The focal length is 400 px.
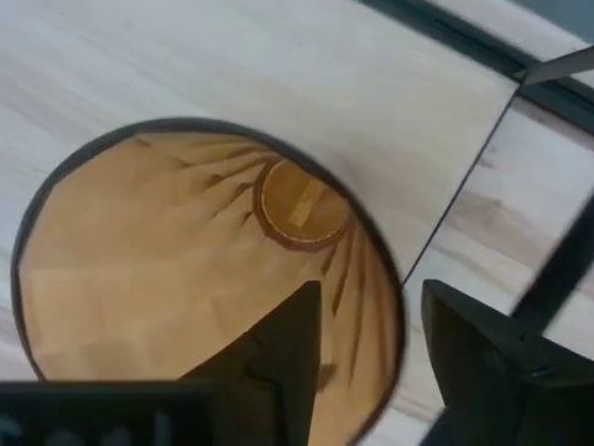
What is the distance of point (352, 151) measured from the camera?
234mm

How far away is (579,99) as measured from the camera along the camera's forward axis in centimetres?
22.6

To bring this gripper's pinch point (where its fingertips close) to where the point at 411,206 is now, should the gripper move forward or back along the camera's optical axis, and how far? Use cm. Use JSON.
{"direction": "forward", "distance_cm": 12.8}

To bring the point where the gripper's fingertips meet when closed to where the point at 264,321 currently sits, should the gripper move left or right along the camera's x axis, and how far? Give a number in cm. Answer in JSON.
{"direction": "left", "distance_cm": 2.6}

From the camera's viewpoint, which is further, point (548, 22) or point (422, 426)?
point (422, 426)

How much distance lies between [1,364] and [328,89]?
0.372 metres

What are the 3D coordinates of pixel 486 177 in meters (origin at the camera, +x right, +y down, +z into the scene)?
(0.130, -0.031, 0.263)

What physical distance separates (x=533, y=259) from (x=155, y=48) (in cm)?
28.2

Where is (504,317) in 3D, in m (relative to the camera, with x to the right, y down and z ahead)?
(0.042, 0.019, 0.077)

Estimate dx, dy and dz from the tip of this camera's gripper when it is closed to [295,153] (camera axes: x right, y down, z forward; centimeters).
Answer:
(-2.1, -6.1, 13.3)

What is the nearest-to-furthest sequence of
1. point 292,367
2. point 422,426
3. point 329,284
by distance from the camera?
point 292,367 < point 329,284 < point 422,426

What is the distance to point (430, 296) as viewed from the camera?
9.6cm

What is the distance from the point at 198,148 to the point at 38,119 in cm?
10.4

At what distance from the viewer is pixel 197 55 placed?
9.36 inches

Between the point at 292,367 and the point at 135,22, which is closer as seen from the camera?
the point at 292,367

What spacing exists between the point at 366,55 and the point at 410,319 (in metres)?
0.191

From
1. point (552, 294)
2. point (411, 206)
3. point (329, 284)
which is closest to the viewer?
point (552, 294)

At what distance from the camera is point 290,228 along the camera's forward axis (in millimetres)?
253

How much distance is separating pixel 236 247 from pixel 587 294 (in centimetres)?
24.9

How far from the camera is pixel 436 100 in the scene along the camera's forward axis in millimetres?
219

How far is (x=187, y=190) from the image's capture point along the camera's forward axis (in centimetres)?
25.6

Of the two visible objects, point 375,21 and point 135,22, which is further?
point 135,22

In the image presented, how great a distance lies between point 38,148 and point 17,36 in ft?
0.215

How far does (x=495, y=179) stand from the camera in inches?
10.33

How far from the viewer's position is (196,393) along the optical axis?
0.117ft

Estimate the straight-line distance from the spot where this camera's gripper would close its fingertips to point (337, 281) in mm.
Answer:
149

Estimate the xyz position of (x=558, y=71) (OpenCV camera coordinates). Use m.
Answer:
(0.115, -0.067, 0.166)
